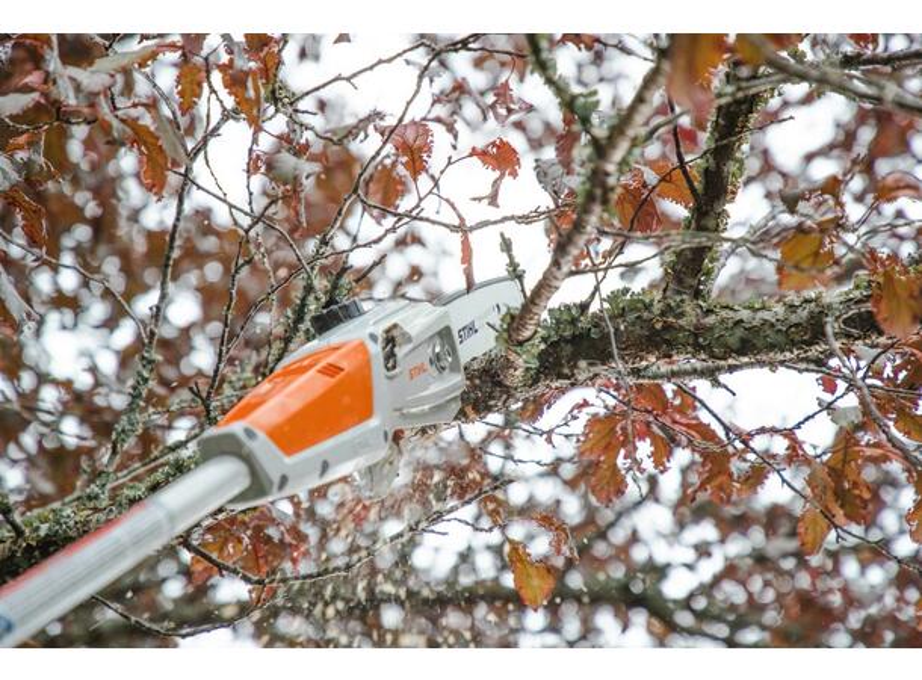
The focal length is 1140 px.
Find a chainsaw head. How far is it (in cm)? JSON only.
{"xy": [358, 390], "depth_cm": 105.6}
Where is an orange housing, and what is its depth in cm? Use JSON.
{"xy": [312, 398], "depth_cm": 99.6}
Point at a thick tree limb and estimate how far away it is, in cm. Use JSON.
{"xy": [676, 340], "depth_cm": 123.4}
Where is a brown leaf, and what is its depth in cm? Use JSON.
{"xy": [694, 71], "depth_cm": 76.7}
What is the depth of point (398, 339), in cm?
113.5
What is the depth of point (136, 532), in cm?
83.9
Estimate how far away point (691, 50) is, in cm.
77.2
